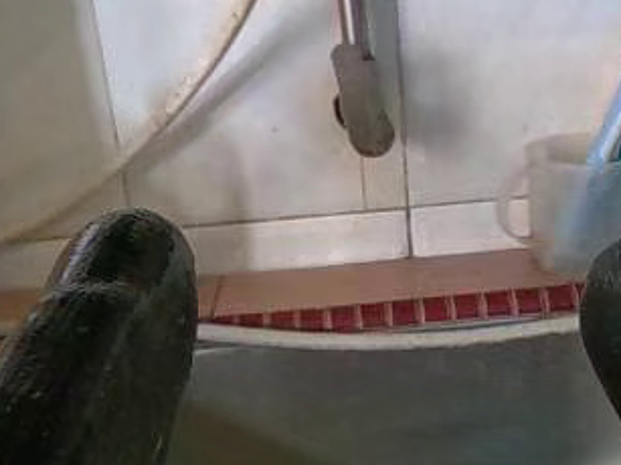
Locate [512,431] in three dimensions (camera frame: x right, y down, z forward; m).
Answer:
(0.131, 0.128, 0.527)

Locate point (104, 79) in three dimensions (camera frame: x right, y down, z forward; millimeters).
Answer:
(-134, -101, 530)

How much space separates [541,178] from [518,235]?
56 mm

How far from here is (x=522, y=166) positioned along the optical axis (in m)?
0.55

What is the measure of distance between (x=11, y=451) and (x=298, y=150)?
49.0 centimetres

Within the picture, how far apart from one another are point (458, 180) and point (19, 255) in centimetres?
30.9

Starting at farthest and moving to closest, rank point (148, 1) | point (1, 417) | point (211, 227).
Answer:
point (211, 227) → point (148, 1) → point (1, 417)

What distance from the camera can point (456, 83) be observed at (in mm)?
529

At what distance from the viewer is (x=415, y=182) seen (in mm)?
556

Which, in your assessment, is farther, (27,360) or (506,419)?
(506,419)

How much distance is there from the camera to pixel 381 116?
1.529 feet

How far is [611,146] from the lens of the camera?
474 mm

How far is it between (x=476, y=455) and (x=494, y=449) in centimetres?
1.3

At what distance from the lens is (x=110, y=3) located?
1.682 ft

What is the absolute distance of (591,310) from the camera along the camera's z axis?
0.343 feet

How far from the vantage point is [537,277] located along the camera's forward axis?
525 mm

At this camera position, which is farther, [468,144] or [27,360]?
[468,144]

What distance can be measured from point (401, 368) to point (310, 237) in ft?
0.39

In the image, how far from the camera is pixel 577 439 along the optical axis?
0.53 meters

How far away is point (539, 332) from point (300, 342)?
0.466 ft

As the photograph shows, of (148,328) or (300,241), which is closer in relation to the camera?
(148,328)

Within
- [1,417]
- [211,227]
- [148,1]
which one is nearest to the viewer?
[1,417]

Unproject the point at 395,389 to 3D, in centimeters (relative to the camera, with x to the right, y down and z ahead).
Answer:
(5.4, 9.8, 51.4)
